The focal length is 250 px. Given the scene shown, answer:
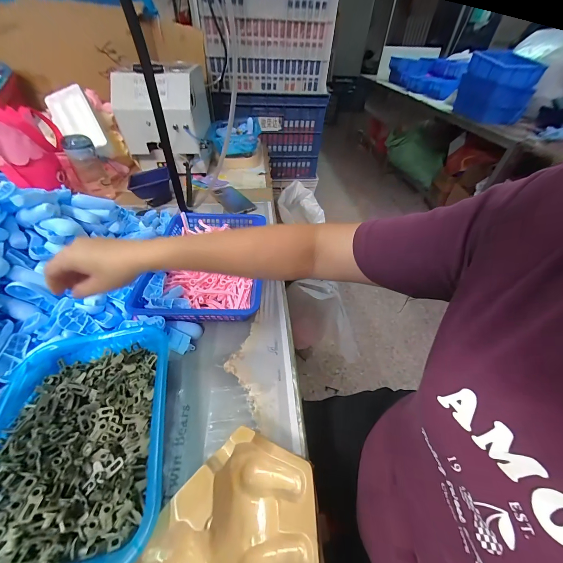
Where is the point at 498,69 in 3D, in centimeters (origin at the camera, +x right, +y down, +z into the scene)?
(123.7, -120.4, 143.4)

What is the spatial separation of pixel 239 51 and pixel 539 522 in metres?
1.548

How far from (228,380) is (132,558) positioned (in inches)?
7.62

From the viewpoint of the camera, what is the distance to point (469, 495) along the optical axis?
177mm

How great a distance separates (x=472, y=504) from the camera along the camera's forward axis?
6.92 inches

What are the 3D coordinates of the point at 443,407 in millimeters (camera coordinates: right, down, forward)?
(128, 100, 199)

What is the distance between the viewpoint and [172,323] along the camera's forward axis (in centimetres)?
42.9

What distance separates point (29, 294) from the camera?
37.9 centimetres

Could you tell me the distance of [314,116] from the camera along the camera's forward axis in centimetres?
132.3

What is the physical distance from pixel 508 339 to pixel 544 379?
0.094ft

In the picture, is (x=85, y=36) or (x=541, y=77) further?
(x=541, y=77)

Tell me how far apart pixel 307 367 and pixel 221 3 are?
1.510 meters

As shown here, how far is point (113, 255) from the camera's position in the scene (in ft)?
0.982

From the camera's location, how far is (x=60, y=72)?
1001 millimetres

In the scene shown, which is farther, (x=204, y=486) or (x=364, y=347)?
(x=364, y=347)

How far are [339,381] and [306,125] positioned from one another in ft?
4.233

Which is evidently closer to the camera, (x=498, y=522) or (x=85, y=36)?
(x=498, y=522)

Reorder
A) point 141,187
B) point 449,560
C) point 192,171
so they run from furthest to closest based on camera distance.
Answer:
point 192,171 → point 141,187 → point 449,560

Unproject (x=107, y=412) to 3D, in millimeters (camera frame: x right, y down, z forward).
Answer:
(-212, 159, 307)

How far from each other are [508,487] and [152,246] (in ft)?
1.230

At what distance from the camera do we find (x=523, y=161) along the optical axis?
129.4cm

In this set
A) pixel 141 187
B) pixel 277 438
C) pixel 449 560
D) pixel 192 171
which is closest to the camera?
pixel 449 560

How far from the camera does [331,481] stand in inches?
14.68
